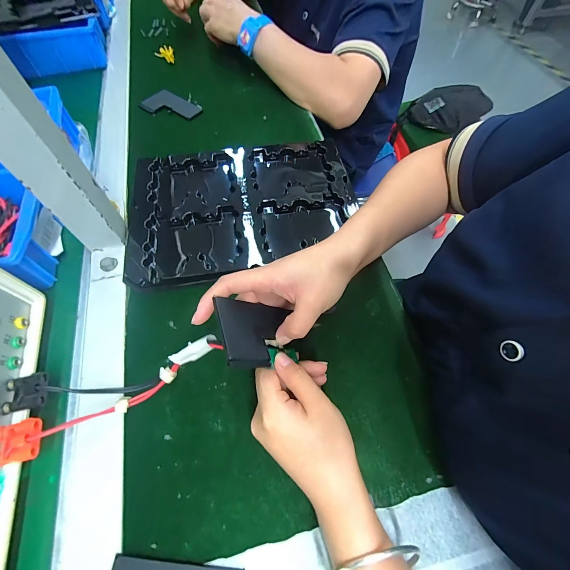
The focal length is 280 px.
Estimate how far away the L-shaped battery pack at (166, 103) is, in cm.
48.4
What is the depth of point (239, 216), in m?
0.37
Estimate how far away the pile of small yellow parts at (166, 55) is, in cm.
56.2
